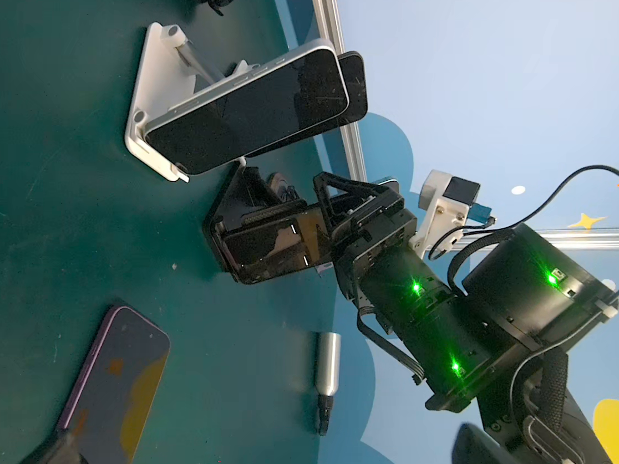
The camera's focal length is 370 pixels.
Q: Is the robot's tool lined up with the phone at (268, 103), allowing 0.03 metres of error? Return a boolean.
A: False
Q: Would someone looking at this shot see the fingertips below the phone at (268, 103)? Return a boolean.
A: True.
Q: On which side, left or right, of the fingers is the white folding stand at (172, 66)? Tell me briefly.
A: Should be left.
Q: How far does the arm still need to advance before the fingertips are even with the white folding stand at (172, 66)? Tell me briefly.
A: 0.272 metres ahead.
